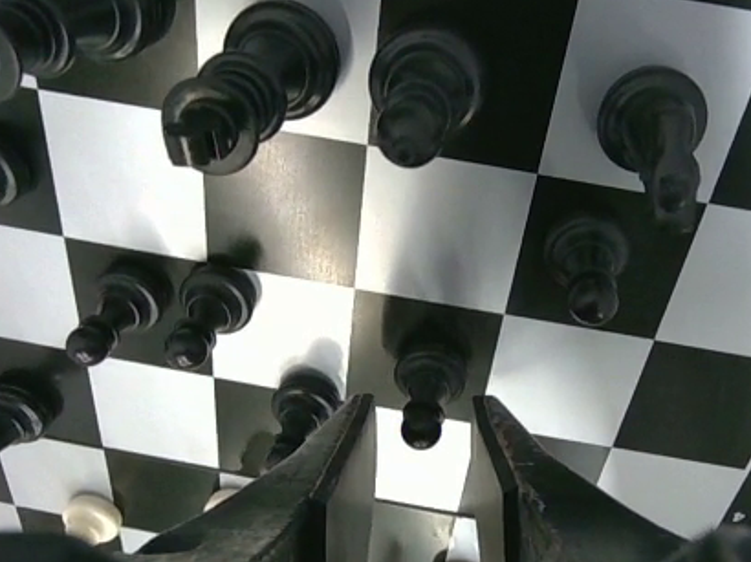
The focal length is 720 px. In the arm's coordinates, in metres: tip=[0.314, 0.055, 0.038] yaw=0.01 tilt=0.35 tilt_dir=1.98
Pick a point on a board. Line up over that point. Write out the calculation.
Board: pixel (750, 271)
Where the gripper would land: (418, 417)
Gap right in the image ~ 0.062 m
Gap up in the image ~ 0.030 m
Image right, in the arm's axes = (cos(yaw), sin(yaw)) = (cos(0.01), sin(0.01)) = (1.000, 0.010)
Image up, in the arm's axes = (-sin(yaw), cos(yaw)) = (-0.010, 1.000)
Move = gap right * image right + gap up * image up = 0.062 * (1.000, 0.010) + 0.030 * (-0.010, 1.000) = (0.062, 0.031) m
New position = tip + move = (0.314, 0.055) + (0.062, 0.031) = (0.376, 0.086) m
Distance to move = sqrt(0.062**2 + 0.031**2) = 0.069 m
Lined up already (within 0.02 m)? 0.069 >= 0.02, so no
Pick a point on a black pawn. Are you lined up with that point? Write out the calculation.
Black pawn: pixel (424, 376)
Where the gripper would land: (418, 417)
Gap right in the image ~ 0.000 m
Gap up in the image ~ 0.006 m
Image right, in the arm's axes = (cos(yaw), sin(yaw)) = (cos(0.01), sin(0.01)) = (1.000, 0.010)
Image up, in the arm's axes = (-sin(yaw), cos(yaw)) = (-0.010, 1.000)
Move = gap right * image right + gap up * image up = 0.000 * (1.000, 0.010) + 0.006 * (-0.010, 1.000) = (0.000, 0.006) m
New position = tip + move = (0.314, 0.055) + (0.000, 0.006) = (0.314, 0.061) m
Distance to move = sqrt(0.000**2 + 0.006**2) = 0.006 m
Lined up (within 0.02 m)? 0.006 < 0.02, so yes
